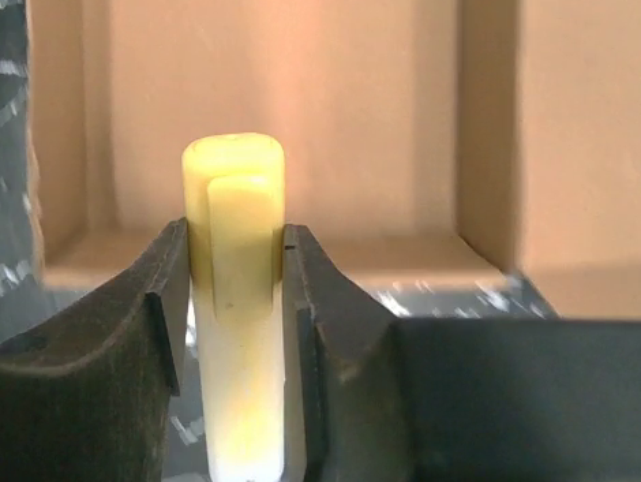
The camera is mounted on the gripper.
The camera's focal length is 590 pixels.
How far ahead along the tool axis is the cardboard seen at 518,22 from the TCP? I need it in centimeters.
9.8 centimeters.
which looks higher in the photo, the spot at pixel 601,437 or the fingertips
The fingertips.
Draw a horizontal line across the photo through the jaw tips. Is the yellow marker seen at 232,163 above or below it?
Above.
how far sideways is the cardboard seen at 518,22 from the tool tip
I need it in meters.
0.102 meters to the right.
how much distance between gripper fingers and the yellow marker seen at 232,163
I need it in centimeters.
2.9 centimeters.
